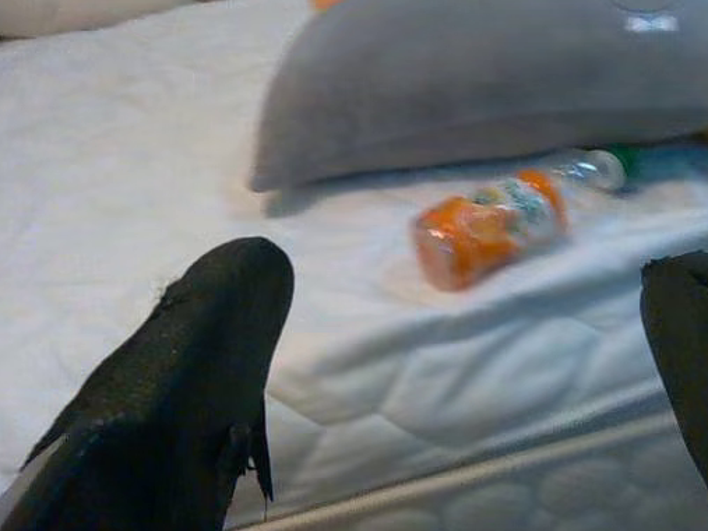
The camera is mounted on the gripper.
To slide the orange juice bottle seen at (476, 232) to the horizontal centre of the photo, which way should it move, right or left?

left

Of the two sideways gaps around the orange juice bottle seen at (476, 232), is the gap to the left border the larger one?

yes

